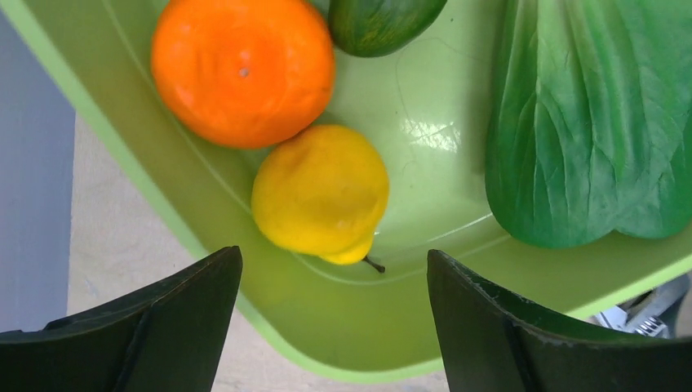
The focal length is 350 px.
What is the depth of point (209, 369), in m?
0.114
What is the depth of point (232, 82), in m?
0.155
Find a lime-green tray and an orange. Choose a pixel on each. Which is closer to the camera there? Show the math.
Lime-green tray: at (344, 318), depth ≈ 20.8 cm
Orange: at (243, 52), depth ≈ 15.0 cm
Compare the depths: 15.0 < 20.8
Closer: orange
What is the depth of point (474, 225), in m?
0.237
